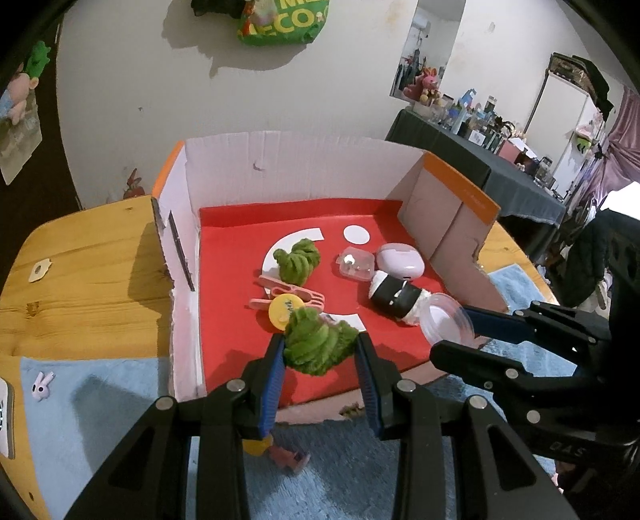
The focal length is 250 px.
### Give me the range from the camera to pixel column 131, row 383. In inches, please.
Approximately 5.4 in.

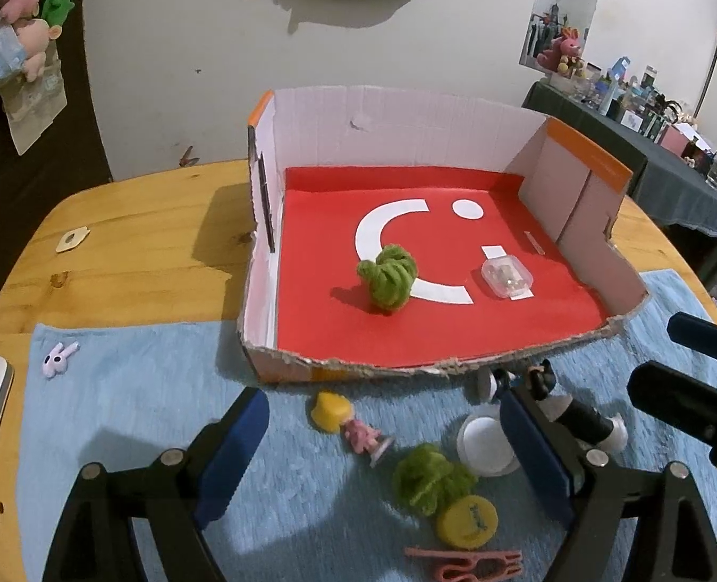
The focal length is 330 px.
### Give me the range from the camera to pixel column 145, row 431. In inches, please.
Approximately 6.0 in.

